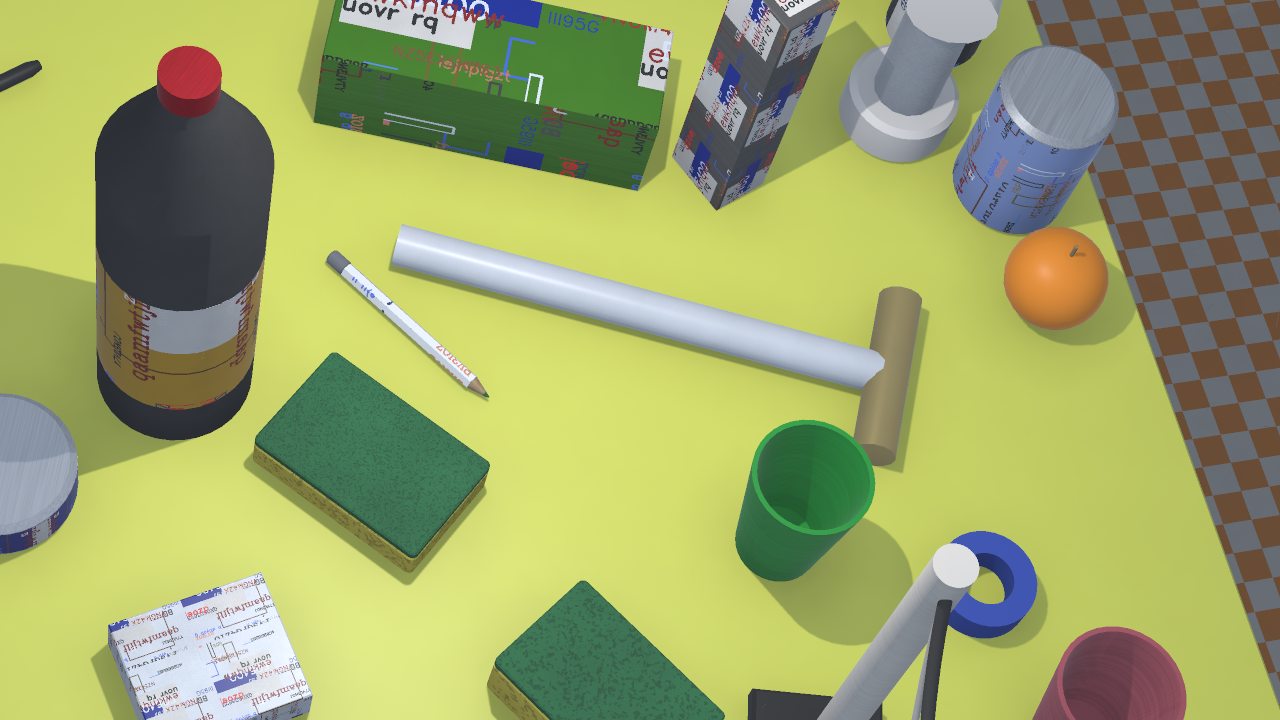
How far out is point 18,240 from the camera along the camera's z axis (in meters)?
1.513

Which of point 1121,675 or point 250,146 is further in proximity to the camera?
point 1121,675

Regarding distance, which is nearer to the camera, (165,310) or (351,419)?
(165,310)

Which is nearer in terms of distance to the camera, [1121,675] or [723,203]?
[1121,675]

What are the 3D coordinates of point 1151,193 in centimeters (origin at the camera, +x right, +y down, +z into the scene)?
(52.0, -16.9, 264.2)

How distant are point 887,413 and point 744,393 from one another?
0.284ft

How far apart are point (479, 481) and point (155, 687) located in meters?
0.217

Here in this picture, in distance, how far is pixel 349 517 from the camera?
1450 millimetres

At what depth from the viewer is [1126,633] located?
143.2 centimetres

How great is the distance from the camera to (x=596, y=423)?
1.526 m

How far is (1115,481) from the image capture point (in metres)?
1.571

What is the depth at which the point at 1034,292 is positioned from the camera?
1571 mm

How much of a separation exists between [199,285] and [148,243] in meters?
0.045

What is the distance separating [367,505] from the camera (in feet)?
4.742

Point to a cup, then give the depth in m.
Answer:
(805, 494), 1.501 m

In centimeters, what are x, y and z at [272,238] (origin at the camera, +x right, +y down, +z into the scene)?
(-21.8, -7.2, 154.4)

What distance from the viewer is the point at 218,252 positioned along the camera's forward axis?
4.244 ft

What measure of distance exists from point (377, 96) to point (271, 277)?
126 millimetres

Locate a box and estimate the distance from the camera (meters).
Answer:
(499,82), 1.537 meters
